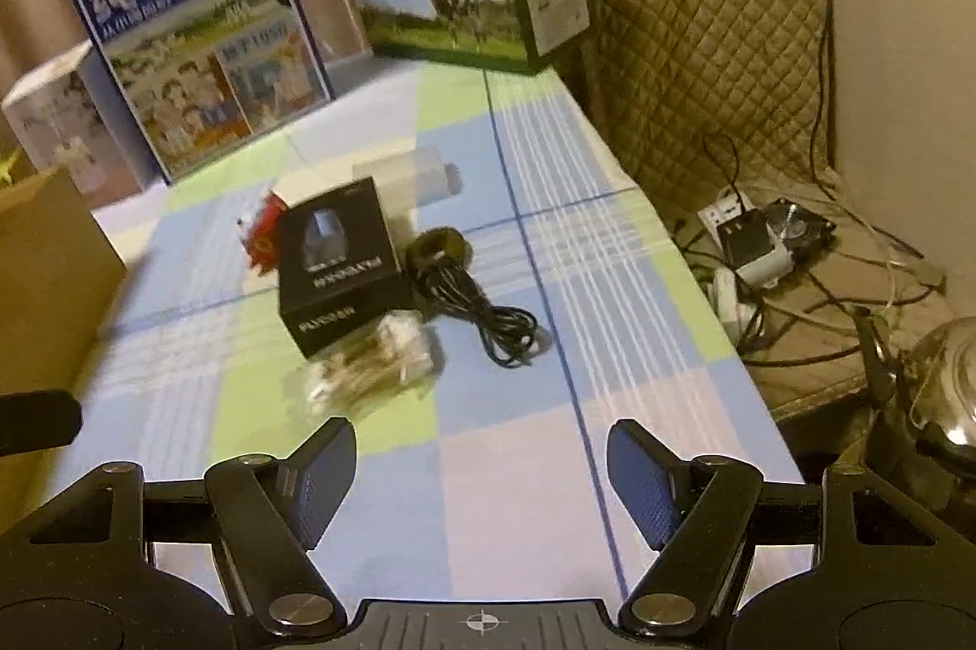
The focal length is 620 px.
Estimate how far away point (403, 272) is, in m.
0.374
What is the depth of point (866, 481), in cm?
7.5
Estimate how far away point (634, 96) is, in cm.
80.1
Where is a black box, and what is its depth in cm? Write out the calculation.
Position in the image: (338, 272)
Opposite edges: (278, 288), (393, 247)
Apparent size = √((393 - 278)² + (288 - 247)²) = 122 px
Actual size ≈ 8.0 cm
Depth = focal length · actual size / apparent size = 620 · 8.0 / 122 = 40.7 cm
